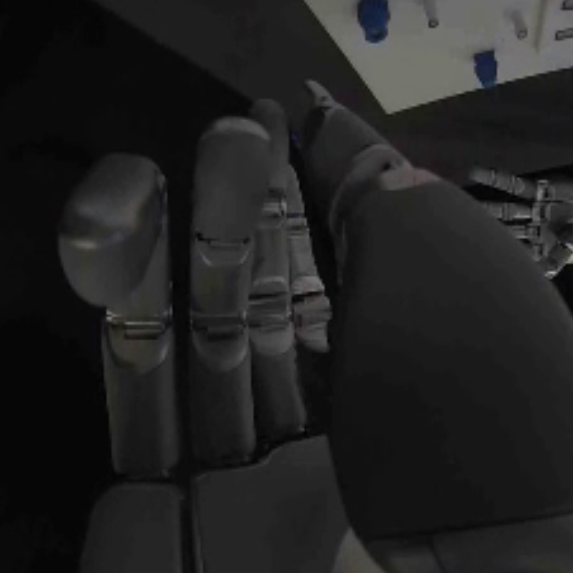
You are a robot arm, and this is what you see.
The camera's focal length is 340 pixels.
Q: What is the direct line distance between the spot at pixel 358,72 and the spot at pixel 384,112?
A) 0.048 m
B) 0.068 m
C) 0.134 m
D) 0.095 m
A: D) 0.095 m
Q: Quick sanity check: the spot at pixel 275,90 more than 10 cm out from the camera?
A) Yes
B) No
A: A) Yes
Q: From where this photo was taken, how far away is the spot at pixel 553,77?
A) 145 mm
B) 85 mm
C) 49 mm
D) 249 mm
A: D) 249 mm
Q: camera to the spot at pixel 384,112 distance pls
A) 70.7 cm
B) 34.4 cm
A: B) 34.4 cm
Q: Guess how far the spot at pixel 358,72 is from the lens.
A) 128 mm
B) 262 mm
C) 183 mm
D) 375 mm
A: B) 262 mm
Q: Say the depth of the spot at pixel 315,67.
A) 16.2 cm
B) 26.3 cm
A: B) 26.3 cm
